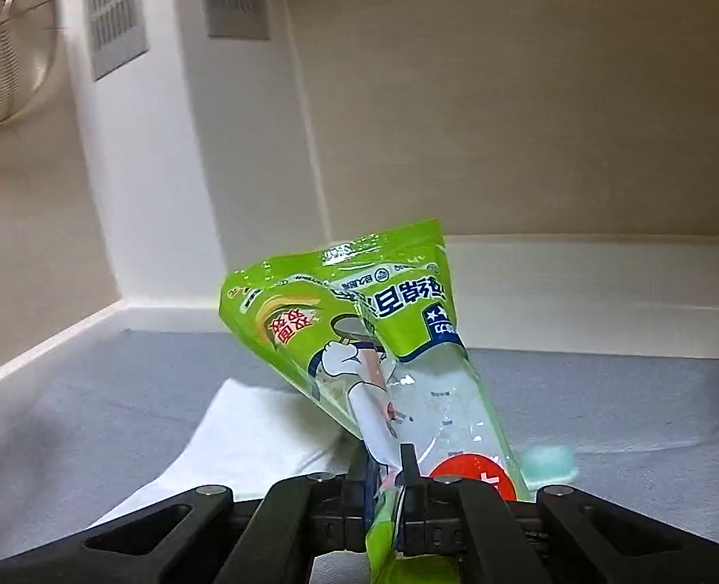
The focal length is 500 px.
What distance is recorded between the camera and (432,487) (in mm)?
99

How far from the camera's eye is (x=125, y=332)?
425 mm

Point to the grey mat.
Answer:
(86, 411)

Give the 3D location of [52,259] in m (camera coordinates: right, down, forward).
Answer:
(-0.273, -0.035, 0.390)

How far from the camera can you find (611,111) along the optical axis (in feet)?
1.144

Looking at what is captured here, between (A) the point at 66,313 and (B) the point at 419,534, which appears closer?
(B) the point at 419,534

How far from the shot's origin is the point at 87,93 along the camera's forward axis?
1.260ft

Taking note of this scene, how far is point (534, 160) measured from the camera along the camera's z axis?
1.270 ft

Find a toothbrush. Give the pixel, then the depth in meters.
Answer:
(550, 466), 0.200 meters

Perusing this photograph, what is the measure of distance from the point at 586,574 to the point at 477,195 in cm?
38.2

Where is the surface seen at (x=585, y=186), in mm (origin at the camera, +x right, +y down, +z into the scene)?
(181, -89, 375)

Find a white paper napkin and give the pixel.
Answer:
(249, 439)

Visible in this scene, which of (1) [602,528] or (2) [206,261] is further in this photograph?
(2) [206,261]

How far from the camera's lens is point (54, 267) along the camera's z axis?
39.2 centimetres

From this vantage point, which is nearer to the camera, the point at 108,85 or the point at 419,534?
the point at 419,534

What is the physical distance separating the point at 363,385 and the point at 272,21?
394 mm

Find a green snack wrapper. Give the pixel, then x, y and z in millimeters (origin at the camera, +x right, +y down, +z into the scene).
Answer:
(363, 351), at (1, 17, 146)

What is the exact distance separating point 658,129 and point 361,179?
0.855 ft

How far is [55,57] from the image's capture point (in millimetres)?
363

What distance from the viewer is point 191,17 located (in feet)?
1.114

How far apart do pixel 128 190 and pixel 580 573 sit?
425 mm
